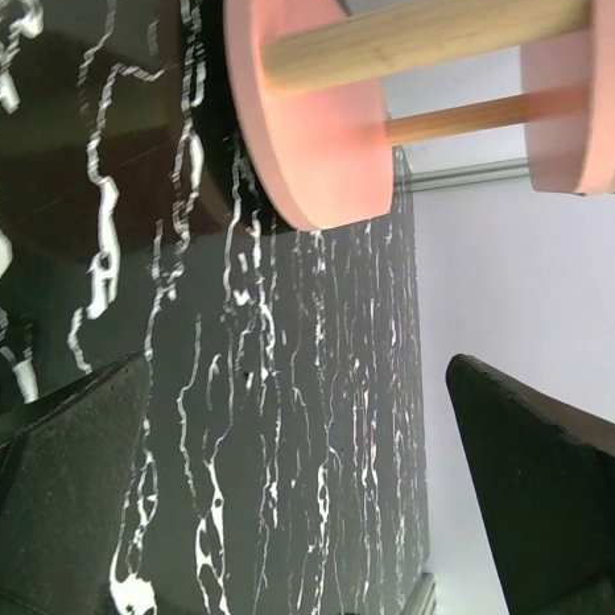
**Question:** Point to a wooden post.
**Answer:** [440, 24]

